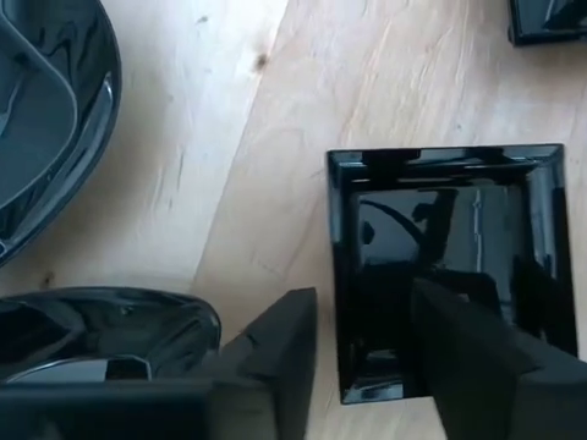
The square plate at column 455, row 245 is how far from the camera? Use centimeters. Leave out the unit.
10.1
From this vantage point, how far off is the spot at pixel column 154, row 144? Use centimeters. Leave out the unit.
11.4
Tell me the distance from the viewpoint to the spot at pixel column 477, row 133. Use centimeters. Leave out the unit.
11.2
